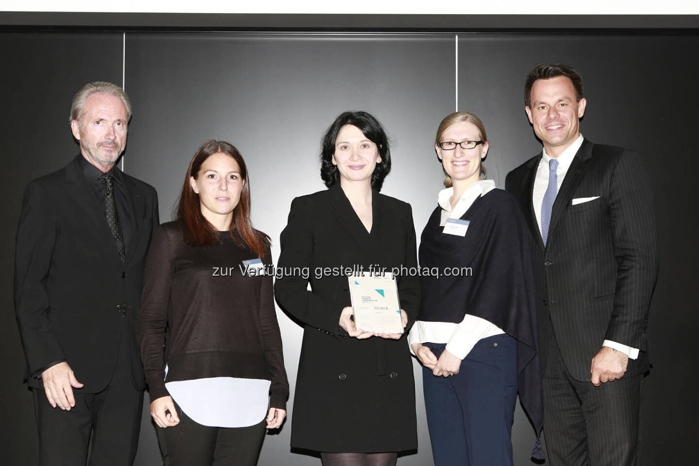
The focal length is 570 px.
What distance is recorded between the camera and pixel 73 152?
3.50 m

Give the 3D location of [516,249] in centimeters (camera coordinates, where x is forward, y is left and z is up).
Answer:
(264, -77, -8)

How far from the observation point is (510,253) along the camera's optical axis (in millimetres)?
2635

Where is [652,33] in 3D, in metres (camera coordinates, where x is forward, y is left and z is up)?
(3.55, -1.88, 1.24)

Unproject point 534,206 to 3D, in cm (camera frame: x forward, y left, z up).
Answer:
(299, -97, 14)

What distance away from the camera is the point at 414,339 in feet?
9.08

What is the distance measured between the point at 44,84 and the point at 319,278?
2.21 meters

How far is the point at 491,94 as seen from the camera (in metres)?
3.57

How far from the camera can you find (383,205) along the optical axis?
2.86 meters

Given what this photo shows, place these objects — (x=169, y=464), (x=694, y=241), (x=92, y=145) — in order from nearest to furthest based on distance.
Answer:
(x=169, y=464), (x=92, y=145), (x=694, y=241)

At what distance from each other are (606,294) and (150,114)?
2.77m

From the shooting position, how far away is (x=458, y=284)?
2646mm

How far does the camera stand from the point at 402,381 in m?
2.61

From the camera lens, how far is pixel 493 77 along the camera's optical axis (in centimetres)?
357

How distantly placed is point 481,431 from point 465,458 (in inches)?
8.4

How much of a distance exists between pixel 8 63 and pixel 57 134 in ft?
1.68

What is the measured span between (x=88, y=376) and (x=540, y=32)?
3.21 m

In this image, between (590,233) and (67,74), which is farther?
(67,74)

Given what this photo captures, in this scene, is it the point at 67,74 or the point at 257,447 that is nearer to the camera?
the point at 257,447

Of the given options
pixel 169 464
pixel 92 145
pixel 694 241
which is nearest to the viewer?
pixel 169 464

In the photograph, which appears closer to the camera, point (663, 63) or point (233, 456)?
point (233, 456)

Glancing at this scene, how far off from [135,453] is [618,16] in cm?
375

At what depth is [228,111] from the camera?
11.6ft
